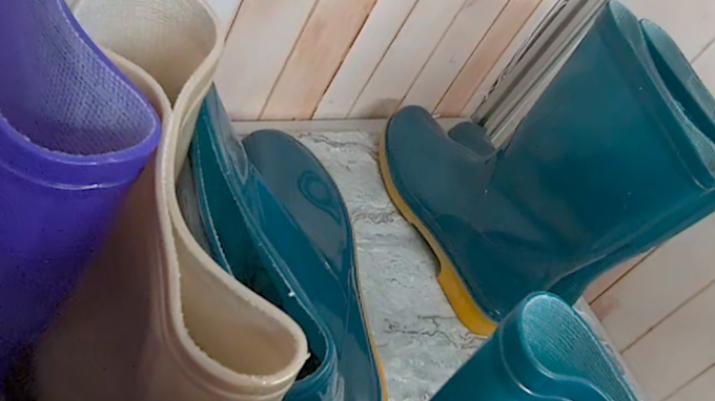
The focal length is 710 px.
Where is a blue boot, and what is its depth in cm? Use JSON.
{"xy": [625, 157], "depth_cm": 54.1}
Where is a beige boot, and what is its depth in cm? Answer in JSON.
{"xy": [169, 358], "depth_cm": 21.0}
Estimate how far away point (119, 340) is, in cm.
28.4
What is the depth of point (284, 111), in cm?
68.4
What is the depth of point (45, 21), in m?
0.219
